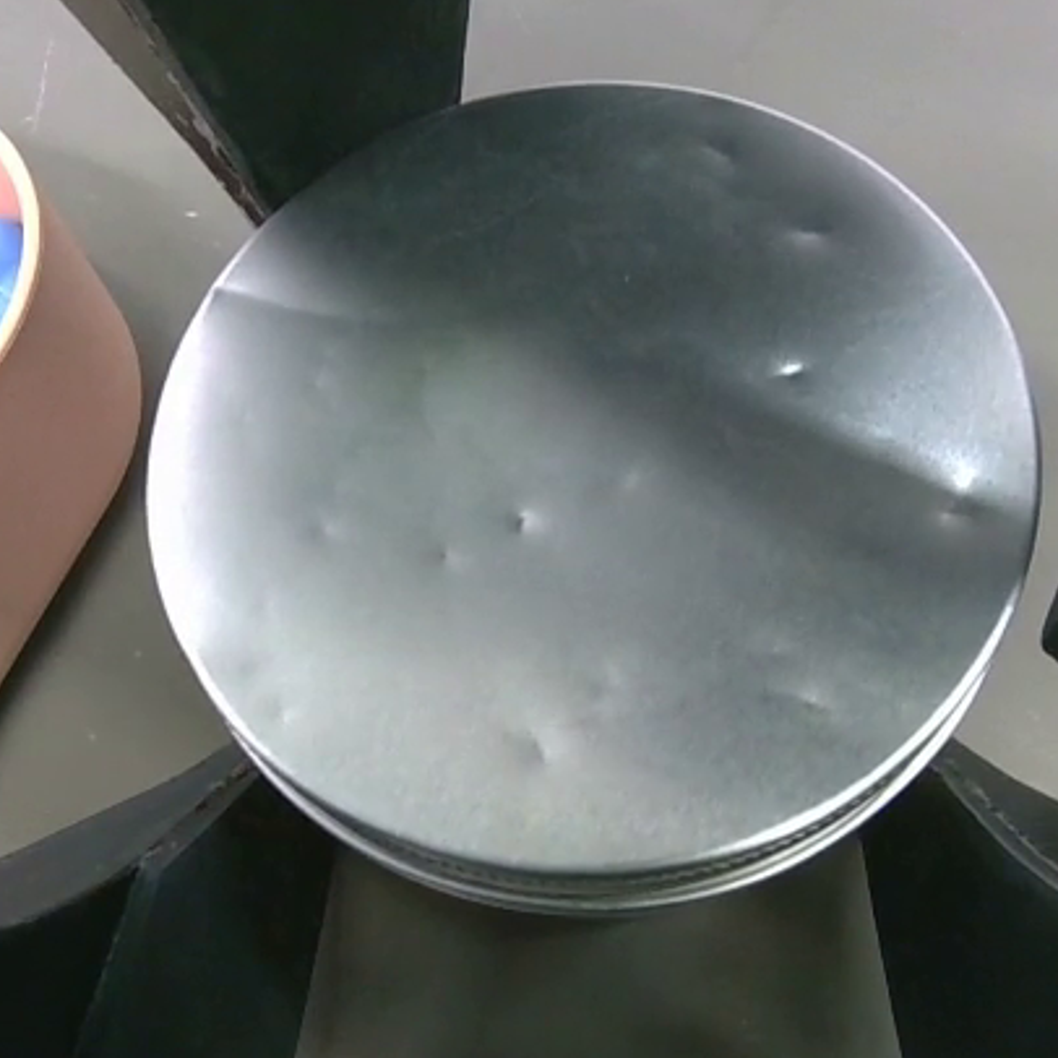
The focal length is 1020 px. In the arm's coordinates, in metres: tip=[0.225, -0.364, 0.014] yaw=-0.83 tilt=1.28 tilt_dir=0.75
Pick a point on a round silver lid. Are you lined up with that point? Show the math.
Round silver lid: pixel (595, 470)
Where the gripper would land if lowered straight down: (606, 721)
Gap right in the picture ≈ 0.002 m
Gap up in the picture ≈ 0.004 m
Picture right, in the arm's axes = (cos(yaw), sin(yaw)) = (cos(-0.83), sin(-0.83)) = (0.675, -0.738)
Picture up, in the arm's axes = (-sin(yaw), cos(yaw)) = (0.738, 0.675)
Move = gap right × picture right + gap up × picture up = 0.002 × (0.675, -0.738) + 0.004 × (0.738, 0.675) = (0.004, 0.001) m
New position = tip + move = (0.225, -0.364) + (0.004, 0.001) = (0.229, -0.363) m
Length of the move = √(0.004² + 0.001²) = 0.004 m
Lined up (within 0.02 m)? 0.004 < 0.02, so yes
